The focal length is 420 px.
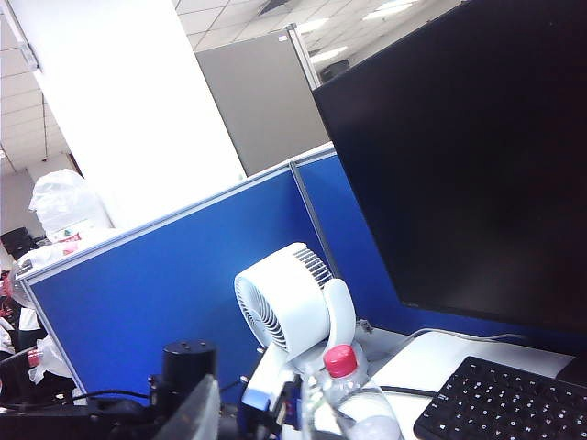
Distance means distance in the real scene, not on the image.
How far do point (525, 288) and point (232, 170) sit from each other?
5.728 ft

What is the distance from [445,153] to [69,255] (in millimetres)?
659

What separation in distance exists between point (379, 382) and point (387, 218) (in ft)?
1.031

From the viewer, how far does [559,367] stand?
23.38 inches

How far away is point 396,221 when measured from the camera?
57.4 cm

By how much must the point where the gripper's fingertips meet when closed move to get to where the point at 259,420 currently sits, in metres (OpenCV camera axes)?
(-0.029, 0.156, 0.305)

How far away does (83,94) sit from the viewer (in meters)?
1.750

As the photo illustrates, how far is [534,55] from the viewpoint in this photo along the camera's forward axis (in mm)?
341

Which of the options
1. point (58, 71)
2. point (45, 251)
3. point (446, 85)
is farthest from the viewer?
point (58, 71)

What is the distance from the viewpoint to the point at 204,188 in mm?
1996

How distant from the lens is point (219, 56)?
6.966ft

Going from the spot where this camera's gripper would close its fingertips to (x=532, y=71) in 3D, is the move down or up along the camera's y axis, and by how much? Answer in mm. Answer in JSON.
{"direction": "up", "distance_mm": 159}

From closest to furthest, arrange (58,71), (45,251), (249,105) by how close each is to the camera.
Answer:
(45,251), (58,71), (249,105)

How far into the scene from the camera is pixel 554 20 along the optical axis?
0.317m

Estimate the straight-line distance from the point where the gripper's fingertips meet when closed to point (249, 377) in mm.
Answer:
334

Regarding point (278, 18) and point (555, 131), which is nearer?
point (555, 131)

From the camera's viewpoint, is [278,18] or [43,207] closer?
[43,207]

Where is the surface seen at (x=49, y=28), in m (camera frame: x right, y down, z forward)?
(-1.006, -0.768, 1.687)

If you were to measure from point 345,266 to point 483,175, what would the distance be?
2.009 ft

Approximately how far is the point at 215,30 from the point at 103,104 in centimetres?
345.9

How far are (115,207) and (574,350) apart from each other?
174.0 centimetres

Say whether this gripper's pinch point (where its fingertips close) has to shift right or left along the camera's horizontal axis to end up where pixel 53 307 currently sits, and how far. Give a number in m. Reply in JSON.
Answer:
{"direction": "left", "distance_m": 0.423}

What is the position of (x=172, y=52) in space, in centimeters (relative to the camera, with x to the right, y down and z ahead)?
(-58.7, -77.4, 195.2)

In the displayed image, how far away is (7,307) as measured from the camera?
199.9 cm

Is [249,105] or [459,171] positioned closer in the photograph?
[459,171]

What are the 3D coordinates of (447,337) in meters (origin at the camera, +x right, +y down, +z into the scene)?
(0.272, 0.219, 0.768)

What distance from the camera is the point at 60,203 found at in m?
1.880
